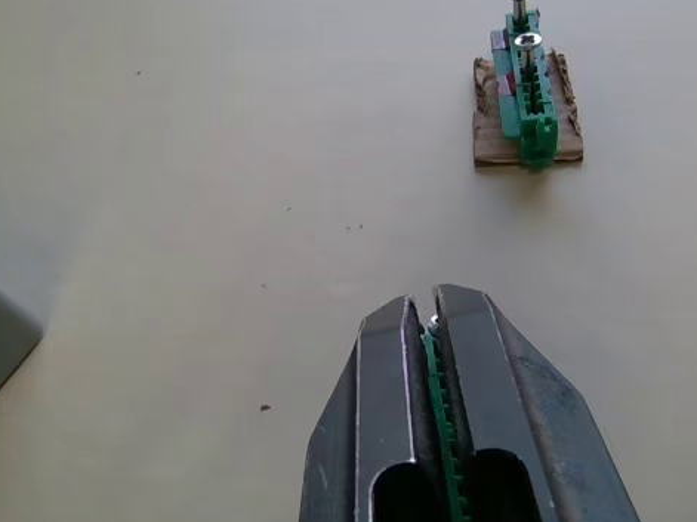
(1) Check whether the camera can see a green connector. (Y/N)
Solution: Y
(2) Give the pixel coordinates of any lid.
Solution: The camera can't see the lid from here.
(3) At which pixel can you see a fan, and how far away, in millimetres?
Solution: The camera can't see the fan from here.
